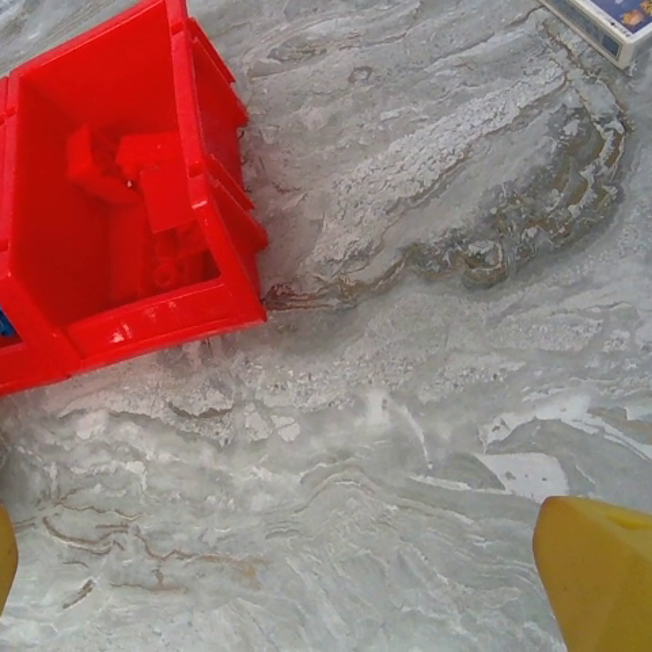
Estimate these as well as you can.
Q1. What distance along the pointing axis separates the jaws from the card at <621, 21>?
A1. 20.5 cm

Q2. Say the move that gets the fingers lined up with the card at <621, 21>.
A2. 16.0 cm right, then 9.6 cm up

